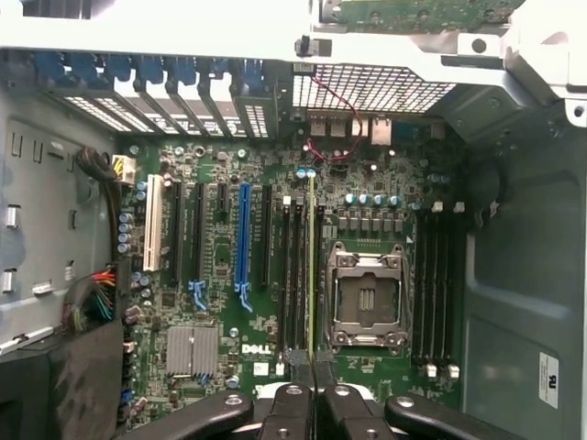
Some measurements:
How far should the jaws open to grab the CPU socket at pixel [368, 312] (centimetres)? ~7.5 cm
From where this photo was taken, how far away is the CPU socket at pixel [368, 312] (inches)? ~13.1 in
